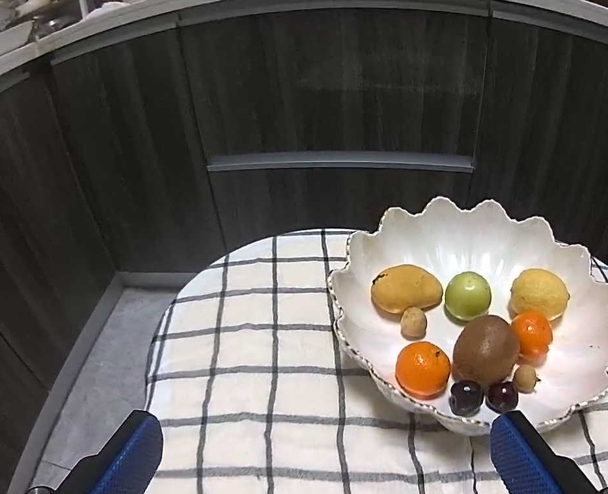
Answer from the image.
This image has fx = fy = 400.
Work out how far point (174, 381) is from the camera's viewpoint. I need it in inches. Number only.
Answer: 14.2
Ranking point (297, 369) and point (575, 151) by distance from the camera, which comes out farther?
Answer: point (575, 151)
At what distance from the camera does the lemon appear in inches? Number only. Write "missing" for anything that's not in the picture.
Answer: 13.3
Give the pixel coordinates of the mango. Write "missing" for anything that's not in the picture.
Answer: (406, 289)
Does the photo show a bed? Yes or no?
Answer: no
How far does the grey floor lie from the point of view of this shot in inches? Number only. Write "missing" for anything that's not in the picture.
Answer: 37.3
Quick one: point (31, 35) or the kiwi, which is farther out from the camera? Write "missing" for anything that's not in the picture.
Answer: point (31, 35)
